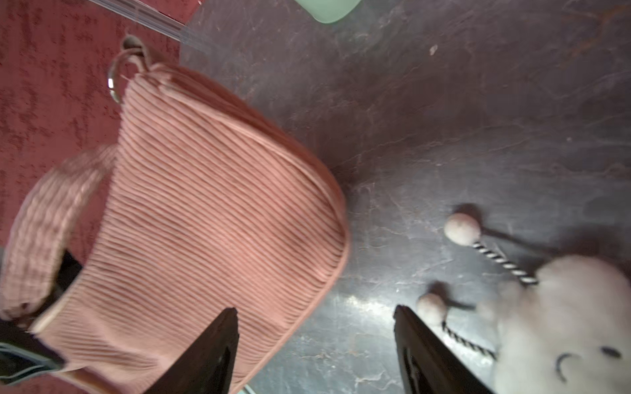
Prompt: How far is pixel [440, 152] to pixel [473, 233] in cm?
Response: Estimated: 6.5 centimeters.

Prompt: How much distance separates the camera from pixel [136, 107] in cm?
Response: Estimated at 11.3 centimeters.

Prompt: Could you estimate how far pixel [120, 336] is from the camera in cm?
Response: 14.4 centimeters from the camera.

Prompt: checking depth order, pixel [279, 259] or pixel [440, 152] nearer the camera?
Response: It looks like pixel [279, 259] is nearer.

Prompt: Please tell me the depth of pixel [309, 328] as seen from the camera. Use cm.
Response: 28.7 centimeters or so.

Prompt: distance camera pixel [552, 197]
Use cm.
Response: It's 14.5 centimeters away.

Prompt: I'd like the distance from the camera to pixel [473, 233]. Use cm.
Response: 16.1 centimeters, roughly.

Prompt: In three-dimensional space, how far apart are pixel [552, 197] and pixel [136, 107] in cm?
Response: I'd say 25.0 centimeters.

